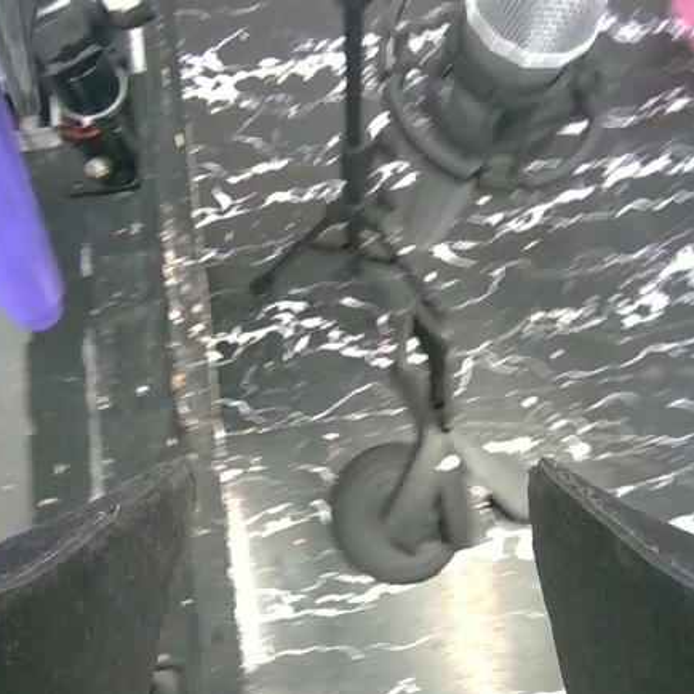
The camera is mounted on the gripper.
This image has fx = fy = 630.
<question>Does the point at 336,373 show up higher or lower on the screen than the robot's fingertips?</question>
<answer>Higher.</answer>
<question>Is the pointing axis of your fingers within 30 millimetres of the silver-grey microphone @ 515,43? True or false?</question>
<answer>False.</answer>
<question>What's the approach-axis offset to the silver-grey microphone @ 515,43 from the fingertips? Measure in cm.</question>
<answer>14.7 centimetres.</answer>
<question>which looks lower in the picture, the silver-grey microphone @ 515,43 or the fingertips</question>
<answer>The fingertips.</answer>
